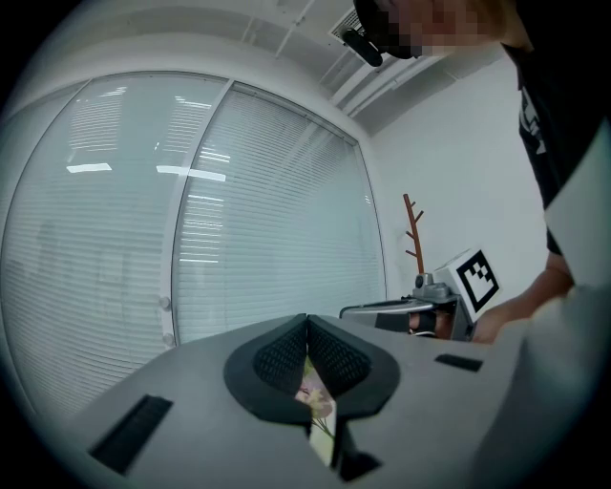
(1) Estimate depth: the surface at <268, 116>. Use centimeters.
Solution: 65.9 centimeters.
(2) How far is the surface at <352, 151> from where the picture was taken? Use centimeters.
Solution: 106.1 centimeters.
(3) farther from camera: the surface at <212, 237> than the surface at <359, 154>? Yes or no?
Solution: No.
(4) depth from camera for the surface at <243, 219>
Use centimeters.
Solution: 50.4 centimeters.
